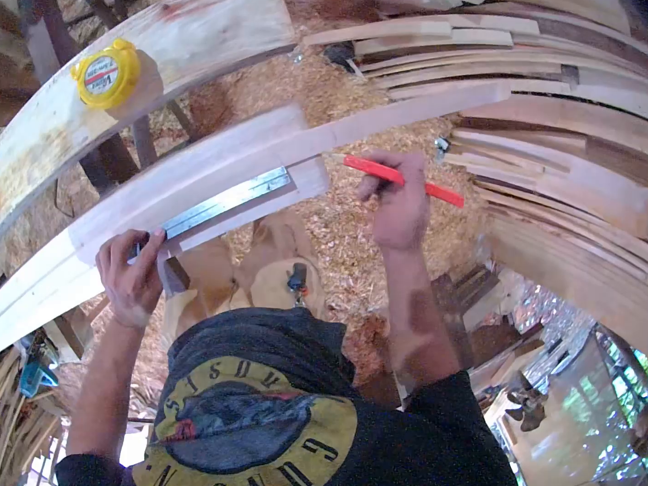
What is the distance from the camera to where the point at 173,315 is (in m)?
0.527

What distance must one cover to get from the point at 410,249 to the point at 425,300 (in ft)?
0.259

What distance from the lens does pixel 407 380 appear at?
356mm

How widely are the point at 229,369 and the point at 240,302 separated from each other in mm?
246

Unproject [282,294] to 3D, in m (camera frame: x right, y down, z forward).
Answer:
(-0.081, 0.100, 0.537)

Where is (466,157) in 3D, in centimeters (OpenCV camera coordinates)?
(71.1, -43.1, 123.0)

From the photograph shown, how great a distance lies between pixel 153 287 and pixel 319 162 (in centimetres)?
29.3

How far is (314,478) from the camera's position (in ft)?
0.524

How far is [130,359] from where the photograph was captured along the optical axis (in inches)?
12.00

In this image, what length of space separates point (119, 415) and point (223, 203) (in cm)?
33.9

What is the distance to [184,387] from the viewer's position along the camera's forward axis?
0.259 metres

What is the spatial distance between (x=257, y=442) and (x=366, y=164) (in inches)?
11.78

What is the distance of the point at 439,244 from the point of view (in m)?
1.421

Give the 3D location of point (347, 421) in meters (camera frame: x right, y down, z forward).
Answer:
(0.025, 0.154, 0.211)

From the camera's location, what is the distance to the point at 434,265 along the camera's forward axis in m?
1.451

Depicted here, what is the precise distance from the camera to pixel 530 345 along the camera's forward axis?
51.27 inches

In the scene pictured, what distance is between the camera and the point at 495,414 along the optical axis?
8.431 ft
